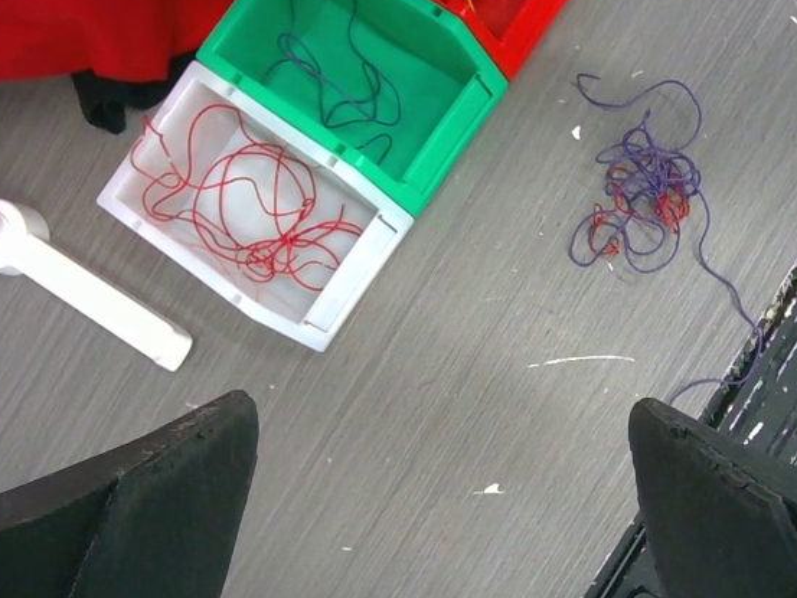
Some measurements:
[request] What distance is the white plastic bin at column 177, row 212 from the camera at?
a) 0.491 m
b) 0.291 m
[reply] a) 0.491 m
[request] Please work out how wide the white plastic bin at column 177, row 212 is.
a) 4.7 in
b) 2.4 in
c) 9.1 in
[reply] a) 4.7 in
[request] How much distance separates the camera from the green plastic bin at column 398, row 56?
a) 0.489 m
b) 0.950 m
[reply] a) 0.489 m
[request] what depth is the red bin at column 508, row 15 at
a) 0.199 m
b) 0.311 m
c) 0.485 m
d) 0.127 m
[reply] c) 0.485 m
